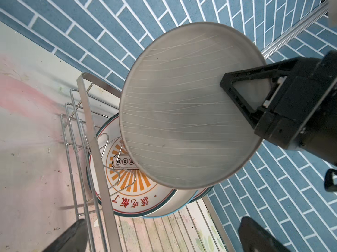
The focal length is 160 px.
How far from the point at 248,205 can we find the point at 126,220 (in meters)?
0.58

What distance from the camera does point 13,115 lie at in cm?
23.5

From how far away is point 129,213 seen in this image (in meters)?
0.23

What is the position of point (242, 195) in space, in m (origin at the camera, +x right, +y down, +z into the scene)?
(0.326, 0.288, 0.681)

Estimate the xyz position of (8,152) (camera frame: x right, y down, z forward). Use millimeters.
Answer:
(-218, 33, 202)

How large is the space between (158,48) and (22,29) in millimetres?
385

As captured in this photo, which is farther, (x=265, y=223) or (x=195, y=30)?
(x=265, y=223)

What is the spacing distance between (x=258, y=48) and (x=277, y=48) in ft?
0.30

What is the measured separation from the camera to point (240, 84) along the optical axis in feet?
0.62

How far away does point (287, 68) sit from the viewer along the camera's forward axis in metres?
0.14

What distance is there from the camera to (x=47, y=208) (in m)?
0.20

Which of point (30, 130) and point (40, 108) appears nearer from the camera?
point (30, 130)

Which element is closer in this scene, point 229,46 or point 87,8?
point 229,46

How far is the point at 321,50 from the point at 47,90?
99.2cm

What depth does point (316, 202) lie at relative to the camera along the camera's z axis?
56.4 centimetres

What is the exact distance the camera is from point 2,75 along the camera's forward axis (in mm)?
260

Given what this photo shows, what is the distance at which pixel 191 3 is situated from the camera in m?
0.49

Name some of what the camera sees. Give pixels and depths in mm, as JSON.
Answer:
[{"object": "grey line-patterned plate", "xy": [178, 117], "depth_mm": 224}]
